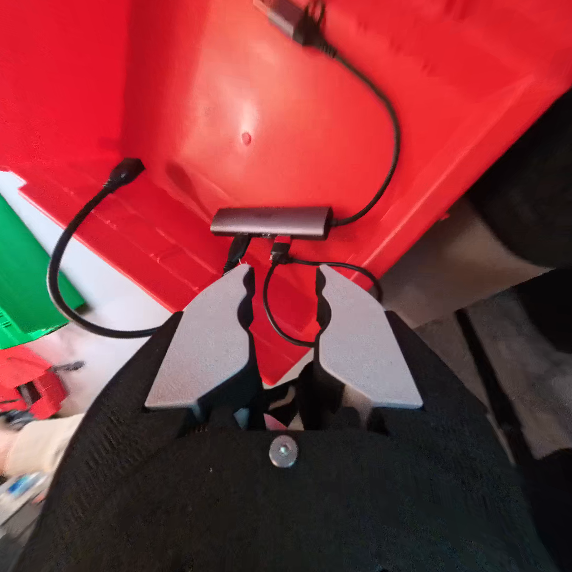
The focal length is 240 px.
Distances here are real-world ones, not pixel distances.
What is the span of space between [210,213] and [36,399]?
100.0cm

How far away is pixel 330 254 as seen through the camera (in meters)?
0.216

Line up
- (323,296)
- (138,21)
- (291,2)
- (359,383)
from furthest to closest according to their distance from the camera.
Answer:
(138,21) > (291,2) > (323,296) > (359,383)

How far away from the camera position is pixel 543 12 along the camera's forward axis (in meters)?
0.078

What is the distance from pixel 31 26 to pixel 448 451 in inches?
12.14

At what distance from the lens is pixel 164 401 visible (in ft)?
0.205

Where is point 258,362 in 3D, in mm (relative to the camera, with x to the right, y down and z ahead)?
(-20, 57, 177)

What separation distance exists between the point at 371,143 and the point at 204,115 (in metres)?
0.142

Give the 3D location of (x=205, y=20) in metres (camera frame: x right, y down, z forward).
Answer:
(-0.059, -0.195, 0.177)

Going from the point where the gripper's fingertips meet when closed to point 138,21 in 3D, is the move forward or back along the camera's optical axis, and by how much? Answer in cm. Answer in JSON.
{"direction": "forward", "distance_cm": 4.9}

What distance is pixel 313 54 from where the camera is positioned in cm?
16.1

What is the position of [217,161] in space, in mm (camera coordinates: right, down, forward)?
(-63, -114, 220)

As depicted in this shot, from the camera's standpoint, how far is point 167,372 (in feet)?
0.229

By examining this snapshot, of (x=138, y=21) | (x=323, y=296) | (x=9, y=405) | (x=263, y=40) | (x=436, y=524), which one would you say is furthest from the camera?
(x=9, y=405)

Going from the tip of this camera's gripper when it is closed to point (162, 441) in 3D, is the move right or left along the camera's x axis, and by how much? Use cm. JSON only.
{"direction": "left", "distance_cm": 2.7}

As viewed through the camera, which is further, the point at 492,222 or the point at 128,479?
the point at 492,222

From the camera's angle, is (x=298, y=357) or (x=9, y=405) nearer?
(x=298, y=357)

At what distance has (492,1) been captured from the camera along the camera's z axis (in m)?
0.084

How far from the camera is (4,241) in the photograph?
0.395m

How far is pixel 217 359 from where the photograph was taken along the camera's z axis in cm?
7.4

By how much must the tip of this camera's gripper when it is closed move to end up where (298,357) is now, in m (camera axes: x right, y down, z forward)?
(0.010, 0.067, 0.049)

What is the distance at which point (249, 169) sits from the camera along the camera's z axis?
0.692 feet

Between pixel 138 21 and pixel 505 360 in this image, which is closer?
pixel 138 21

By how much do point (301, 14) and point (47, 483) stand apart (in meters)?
2.863

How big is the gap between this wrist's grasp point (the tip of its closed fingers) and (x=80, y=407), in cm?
110.9

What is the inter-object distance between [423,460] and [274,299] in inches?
7.00

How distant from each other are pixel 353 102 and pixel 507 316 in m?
0.989
